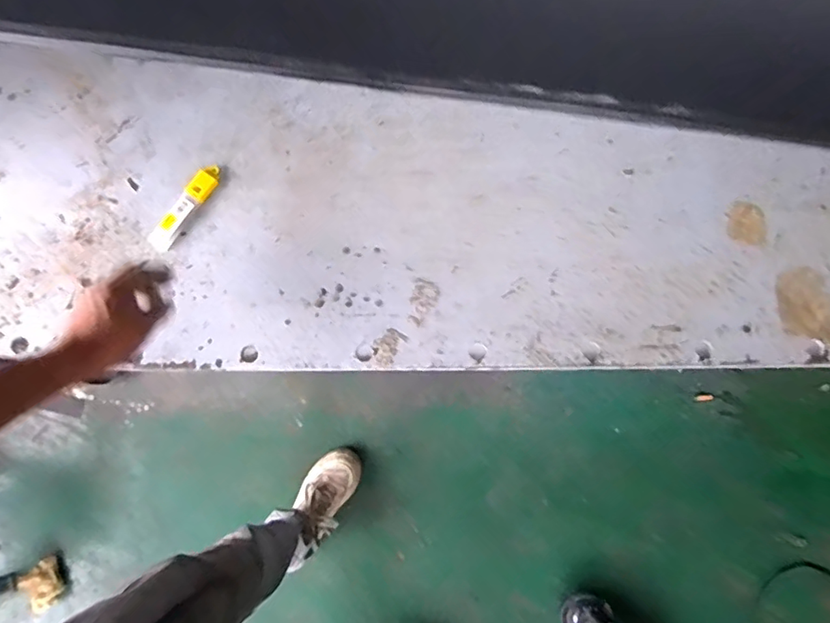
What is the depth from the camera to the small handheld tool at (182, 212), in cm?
67.5
